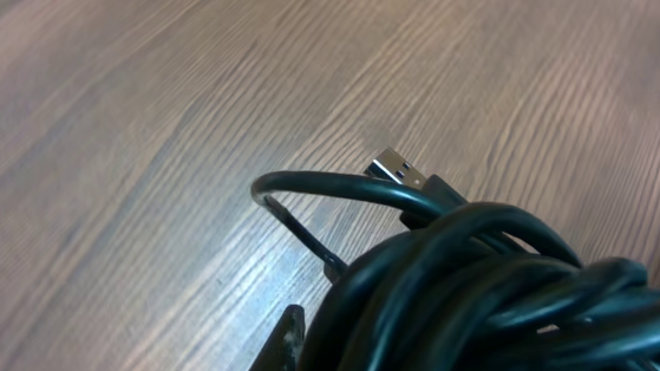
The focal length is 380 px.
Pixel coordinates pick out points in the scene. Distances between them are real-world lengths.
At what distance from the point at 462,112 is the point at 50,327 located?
43.9cm

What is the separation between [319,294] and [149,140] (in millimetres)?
229

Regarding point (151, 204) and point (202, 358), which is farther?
point (151, 204)

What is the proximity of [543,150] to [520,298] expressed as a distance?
1.284 ft

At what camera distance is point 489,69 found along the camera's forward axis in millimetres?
440

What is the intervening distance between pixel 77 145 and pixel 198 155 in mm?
122

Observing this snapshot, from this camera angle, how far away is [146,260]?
343 millimetres

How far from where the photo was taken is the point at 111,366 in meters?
0.311

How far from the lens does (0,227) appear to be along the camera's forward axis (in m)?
0.350

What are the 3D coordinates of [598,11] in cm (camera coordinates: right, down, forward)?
(34.0, -22.1, 48.2)

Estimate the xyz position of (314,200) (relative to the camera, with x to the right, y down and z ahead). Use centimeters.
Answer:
(-1.5, 1.4, 37.1)

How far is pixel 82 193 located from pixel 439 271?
389mm

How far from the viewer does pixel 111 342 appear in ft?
1.042

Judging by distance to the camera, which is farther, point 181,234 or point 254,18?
point 254,18

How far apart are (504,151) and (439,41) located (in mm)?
153

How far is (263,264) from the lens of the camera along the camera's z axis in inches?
13.65

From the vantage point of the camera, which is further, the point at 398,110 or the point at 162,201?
the point at 398,110

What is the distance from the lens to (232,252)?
350 millimetres

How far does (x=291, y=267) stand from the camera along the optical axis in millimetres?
347

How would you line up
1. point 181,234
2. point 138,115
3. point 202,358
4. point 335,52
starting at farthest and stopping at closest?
point 335,52
point 138,115
point 181,234
point 202,358

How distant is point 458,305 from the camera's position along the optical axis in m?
0.063

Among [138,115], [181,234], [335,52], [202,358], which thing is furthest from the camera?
[335,52]

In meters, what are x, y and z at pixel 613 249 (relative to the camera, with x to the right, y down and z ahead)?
(0.276, 0.063, 0.366)
